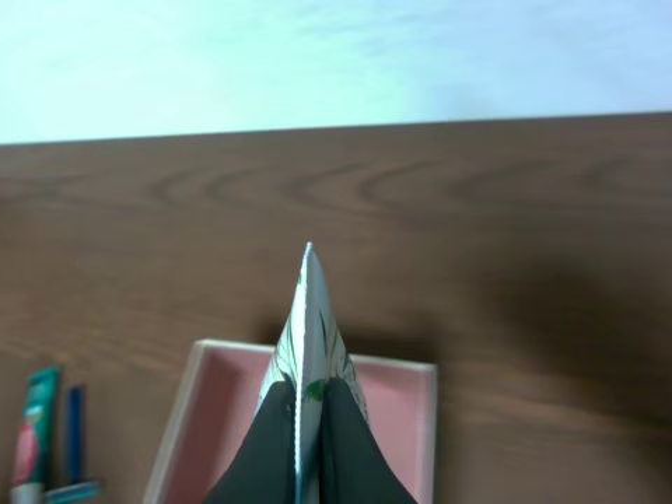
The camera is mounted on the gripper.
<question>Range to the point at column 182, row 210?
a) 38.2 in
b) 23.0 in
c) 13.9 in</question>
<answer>b)</answer>
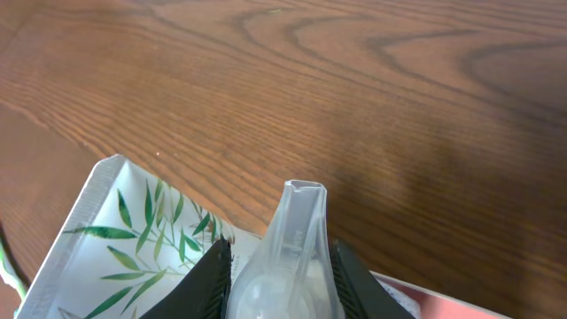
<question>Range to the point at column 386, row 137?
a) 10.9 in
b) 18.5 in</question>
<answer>a)</answer>
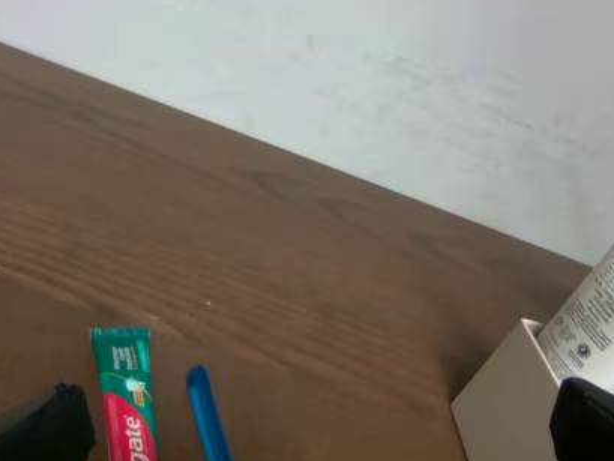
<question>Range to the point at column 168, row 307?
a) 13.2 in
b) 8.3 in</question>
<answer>a)</answer>
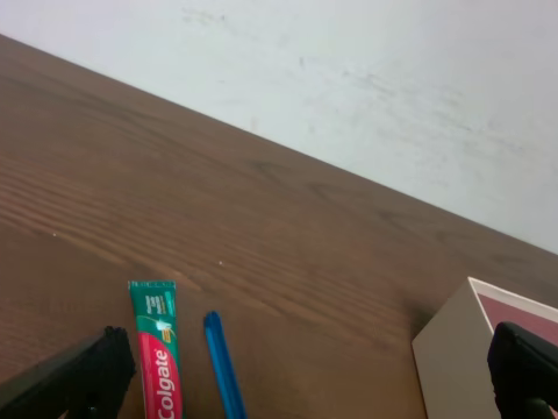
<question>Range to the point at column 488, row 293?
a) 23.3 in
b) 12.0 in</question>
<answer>b)</answer>
